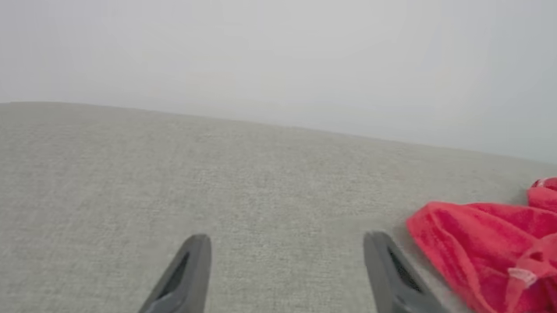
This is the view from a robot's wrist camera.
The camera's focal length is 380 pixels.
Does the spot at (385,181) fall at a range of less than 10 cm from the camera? No
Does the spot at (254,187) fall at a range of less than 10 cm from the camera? No
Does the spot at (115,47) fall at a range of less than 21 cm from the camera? No
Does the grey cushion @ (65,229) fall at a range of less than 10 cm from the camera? No
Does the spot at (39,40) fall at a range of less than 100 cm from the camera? Yes
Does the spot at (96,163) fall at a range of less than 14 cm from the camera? No
